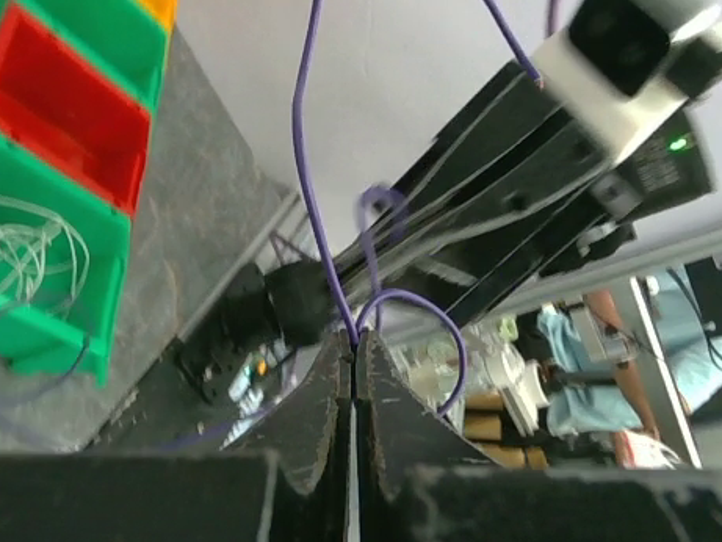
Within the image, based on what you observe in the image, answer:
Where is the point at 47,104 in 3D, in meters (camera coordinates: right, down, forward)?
(-0.274, -0.146, 0.531)

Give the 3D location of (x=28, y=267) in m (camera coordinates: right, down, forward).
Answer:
(-0.258, -0.003, 0.475)

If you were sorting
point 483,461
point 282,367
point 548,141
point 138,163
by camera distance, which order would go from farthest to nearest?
1. point 282,367
2. point 138,163
3. point 548,141
4. point 483,461

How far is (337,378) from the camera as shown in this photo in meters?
0.110

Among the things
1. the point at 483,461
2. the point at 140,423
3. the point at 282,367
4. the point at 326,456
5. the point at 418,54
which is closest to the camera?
the point at 483,461

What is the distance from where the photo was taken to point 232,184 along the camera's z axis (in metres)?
0.790

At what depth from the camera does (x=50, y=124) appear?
0.548m

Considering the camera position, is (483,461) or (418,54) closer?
(483,461)

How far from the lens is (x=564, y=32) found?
9.95 inches

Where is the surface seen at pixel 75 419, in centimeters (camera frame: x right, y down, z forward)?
(-22.5, 11.7, 48.4)

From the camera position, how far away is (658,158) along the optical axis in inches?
11.57

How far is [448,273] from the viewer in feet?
0.841

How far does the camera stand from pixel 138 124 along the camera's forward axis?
1.831 ft

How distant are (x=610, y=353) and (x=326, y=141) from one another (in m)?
0.629

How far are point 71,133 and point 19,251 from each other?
142 mm

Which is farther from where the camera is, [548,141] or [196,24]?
[196,24]

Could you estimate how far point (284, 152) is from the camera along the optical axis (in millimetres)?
894

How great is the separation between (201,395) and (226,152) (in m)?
0.339

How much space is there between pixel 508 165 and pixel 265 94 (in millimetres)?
677

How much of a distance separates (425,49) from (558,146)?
0.605 meters

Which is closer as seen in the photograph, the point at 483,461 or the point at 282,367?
the point at 483,461

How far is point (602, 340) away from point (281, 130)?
66.8 cm

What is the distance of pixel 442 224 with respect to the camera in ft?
0.753
